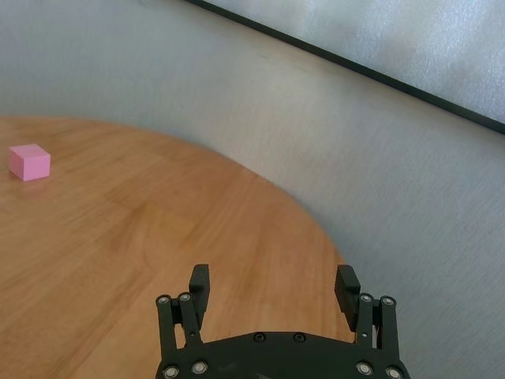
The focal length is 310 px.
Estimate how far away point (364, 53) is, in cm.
45.6
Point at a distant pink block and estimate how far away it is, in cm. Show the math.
Pixel: (31, 163)
Edge pixels: (29, 144), (29, 180)
Size in the image = 180 - 144 = 36 px
Real size ~ 4.4 cm
Distance from the camera = focal length * real size / size in the image = 310 * 4.4 / 36 = 37.9 cm
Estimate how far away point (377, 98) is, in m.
0.483
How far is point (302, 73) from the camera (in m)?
0.525
